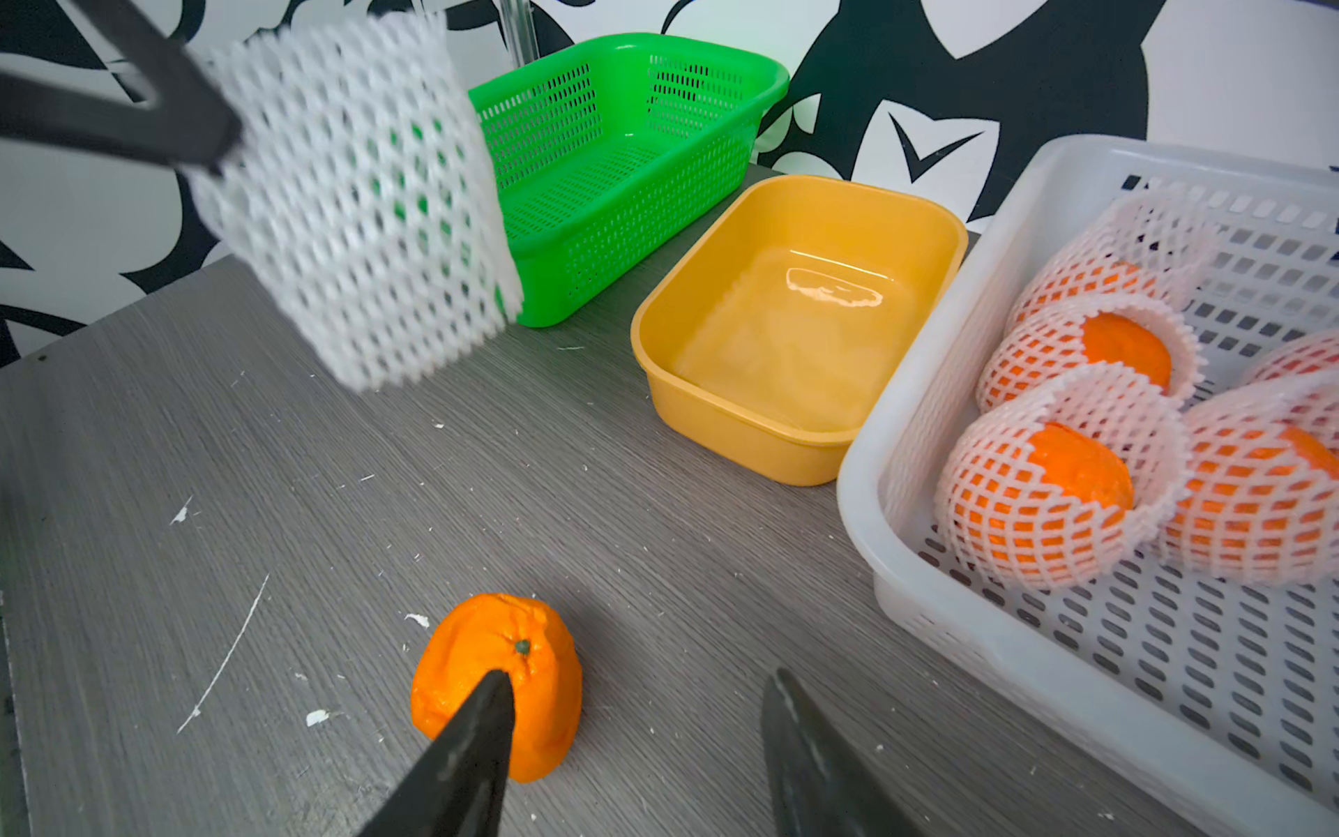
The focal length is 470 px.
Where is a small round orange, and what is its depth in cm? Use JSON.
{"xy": [509, 635], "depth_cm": 19.9}
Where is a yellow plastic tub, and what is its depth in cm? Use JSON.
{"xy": [778, 323], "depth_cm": 37.4}
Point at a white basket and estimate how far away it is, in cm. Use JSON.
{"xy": [1183, 669], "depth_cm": 21.3}
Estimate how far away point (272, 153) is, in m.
0.128
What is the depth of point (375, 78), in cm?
13.5
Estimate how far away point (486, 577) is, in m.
0.276
